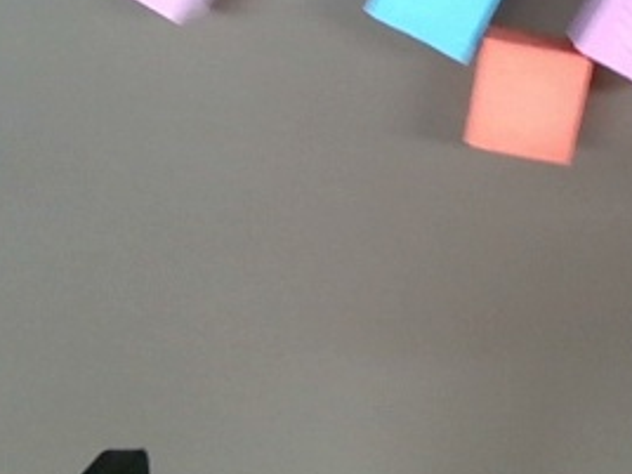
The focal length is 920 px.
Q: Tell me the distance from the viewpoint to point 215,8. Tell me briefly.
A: Estimated at 56.7 centimetres.
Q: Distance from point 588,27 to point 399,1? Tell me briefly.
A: Just about 10.4 centimetres.
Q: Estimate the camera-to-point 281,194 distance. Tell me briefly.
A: Looks like 60.4 centimetres.
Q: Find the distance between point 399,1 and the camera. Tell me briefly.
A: I'd say 48.7 centimetres.
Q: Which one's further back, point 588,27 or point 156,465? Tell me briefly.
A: The more distant is point 156,465.
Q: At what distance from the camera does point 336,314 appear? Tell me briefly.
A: Somewhere near 63.0 centimetres.
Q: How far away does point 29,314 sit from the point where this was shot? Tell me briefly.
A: Point 29,314 sits about 66.7 centimetres away.
